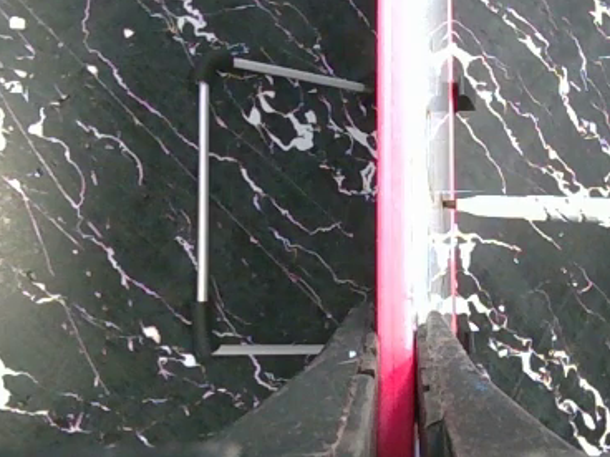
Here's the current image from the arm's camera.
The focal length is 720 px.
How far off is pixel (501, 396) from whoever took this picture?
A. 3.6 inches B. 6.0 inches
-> A
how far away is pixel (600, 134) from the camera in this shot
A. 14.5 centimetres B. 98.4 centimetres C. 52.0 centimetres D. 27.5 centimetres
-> C
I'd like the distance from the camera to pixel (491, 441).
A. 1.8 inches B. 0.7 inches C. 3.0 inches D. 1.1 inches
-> C
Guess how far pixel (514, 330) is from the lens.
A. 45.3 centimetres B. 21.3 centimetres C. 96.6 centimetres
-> A
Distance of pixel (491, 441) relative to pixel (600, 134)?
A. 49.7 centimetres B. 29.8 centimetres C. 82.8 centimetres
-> A
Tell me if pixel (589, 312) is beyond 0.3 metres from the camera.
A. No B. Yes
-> B
